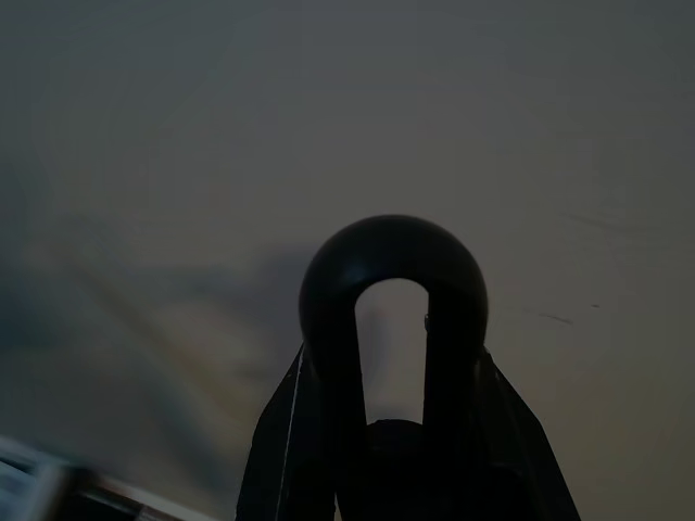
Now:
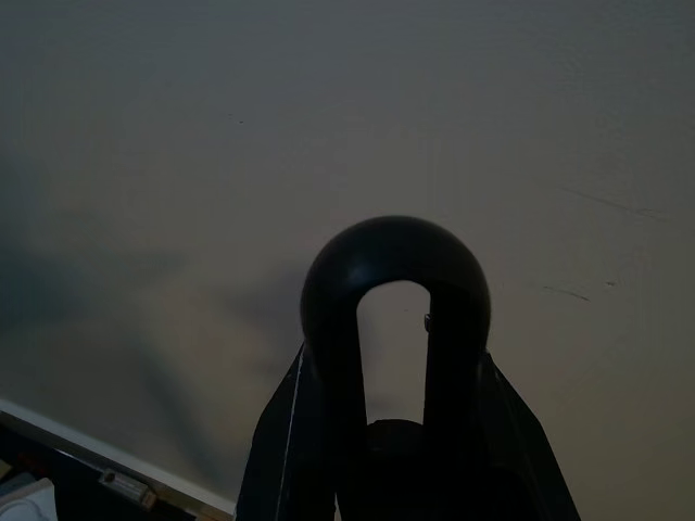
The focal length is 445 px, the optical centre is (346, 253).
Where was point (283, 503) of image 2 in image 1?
on the gripper
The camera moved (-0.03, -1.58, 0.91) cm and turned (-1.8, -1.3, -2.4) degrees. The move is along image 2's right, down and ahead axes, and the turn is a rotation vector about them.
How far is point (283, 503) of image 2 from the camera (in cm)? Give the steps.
Same point in image 1: it moves with the camera, so can't triangulate
Estimated depth: about 6.8 cm
